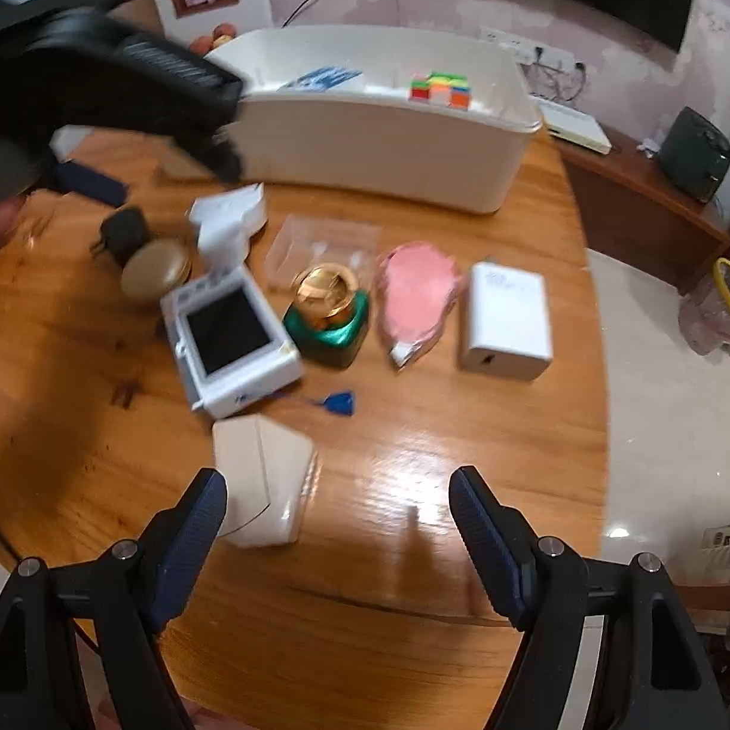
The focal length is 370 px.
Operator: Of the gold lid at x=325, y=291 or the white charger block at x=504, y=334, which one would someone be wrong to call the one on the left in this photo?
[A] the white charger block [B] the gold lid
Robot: A
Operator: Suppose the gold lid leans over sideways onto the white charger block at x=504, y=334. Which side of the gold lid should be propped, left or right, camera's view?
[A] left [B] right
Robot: B
